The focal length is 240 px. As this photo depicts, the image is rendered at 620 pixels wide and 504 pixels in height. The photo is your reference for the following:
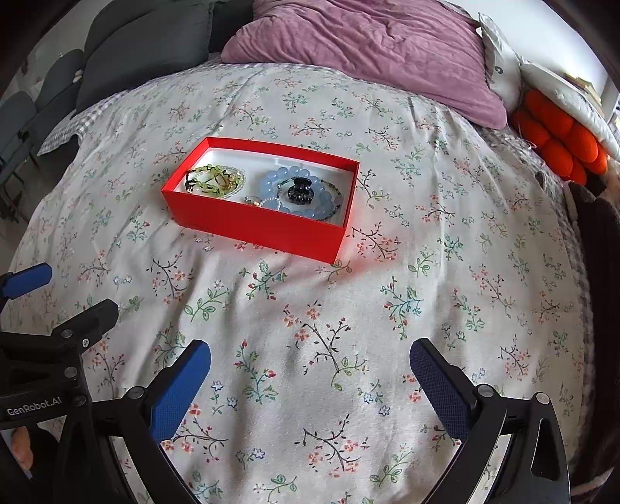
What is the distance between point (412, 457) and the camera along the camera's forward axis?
14.1cm

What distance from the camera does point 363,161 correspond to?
0.290 meters

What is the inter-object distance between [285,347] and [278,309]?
3.2 cm

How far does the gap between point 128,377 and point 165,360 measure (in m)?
0.045

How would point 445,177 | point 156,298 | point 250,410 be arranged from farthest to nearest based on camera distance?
point 445,177 > point 156,298 > point 250,410

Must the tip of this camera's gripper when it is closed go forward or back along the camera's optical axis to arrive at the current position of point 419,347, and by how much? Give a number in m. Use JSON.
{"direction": "back", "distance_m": 0.035}

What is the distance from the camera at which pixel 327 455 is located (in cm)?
14.3

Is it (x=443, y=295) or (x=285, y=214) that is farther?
(x=443, y=295)

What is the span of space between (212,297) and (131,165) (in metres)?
0.285

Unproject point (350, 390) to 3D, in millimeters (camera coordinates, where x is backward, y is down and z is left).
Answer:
(-172, 93, -31)

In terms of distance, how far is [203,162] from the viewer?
227 mm

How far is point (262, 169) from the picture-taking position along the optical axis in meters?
0.231

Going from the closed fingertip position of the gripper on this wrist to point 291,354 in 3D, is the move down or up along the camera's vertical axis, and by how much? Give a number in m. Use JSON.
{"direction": "down", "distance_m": 0.028}

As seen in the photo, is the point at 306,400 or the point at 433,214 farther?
the point at 433,214

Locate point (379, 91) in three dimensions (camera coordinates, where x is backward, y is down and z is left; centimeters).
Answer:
(-35.7, -35.6, -13.4)

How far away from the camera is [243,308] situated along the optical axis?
7.83 inches

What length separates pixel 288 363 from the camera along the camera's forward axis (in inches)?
7.10

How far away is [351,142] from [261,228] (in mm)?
210

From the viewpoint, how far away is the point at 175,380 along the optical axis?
0.232 feet

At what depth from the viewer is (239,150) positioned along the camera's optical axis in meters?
0.235

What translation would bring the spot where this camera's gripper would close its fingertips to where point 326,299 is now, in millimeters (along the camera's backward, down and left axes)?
(-76, -14, -12)

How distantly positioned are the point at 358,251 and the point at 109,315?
22.1cm

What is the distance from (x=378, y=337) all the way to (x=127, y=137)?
0.588 meters

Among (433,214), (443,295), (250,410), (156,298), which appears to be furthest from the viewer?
(433,214)

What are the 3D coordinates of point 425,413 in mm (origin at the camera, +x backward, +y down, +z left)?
(-162, 120, -98)

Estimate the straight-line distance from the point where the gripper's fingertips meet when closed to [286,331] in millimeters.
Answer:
66

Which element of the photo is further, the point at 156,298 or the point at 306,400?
the point at 156,298
